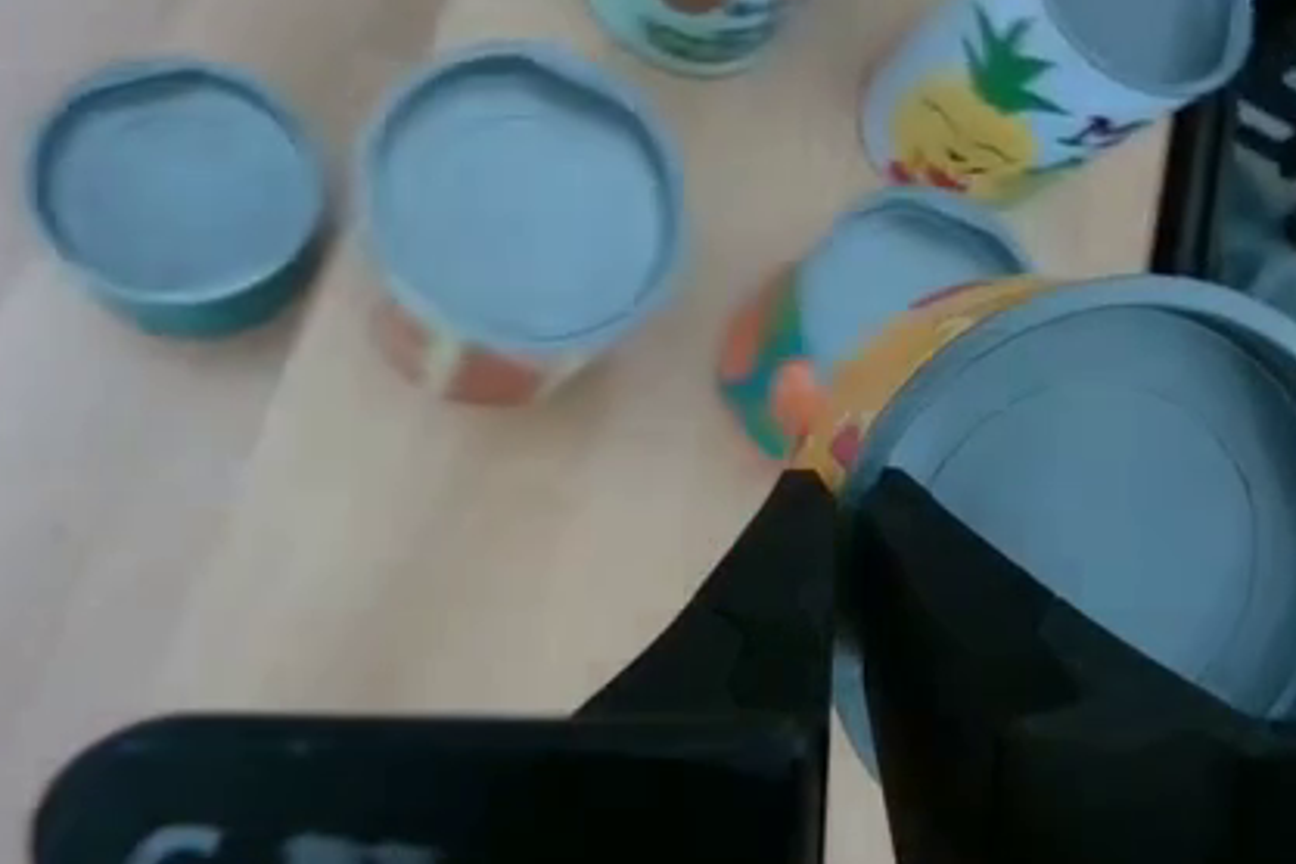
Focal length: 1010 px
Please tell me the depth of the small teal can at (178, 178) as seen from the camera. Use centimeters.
~24.6 cm
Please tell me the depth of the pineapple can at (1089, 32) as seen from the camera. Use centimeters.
~22.4 cm
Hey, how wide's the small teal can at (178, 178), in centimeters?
~6.9 cm
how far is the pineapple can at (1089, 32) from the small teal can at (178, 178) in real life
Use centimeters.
~21.9 cm
